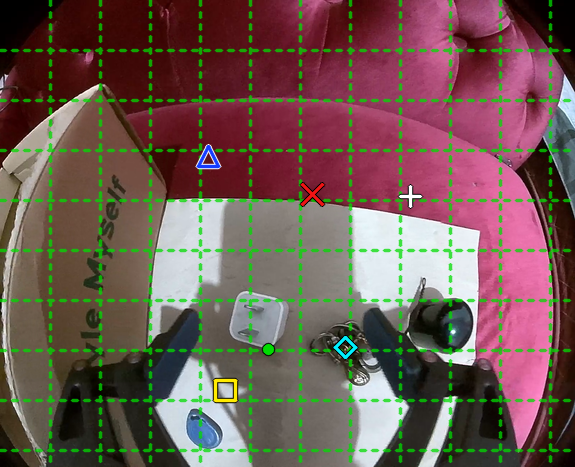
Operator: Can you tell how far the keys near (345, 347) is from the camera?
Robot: 5.1 in
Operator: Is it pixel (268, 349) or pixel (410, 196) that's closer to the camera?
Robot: pixel (268, 349)
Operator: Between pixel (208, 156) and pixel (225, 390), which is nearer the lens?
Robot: pixel (225, 390)
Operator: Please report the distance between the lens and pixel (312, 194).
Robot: 6.7 in
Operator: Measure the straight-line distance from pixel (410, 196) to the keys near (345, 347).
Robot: 5.5 in
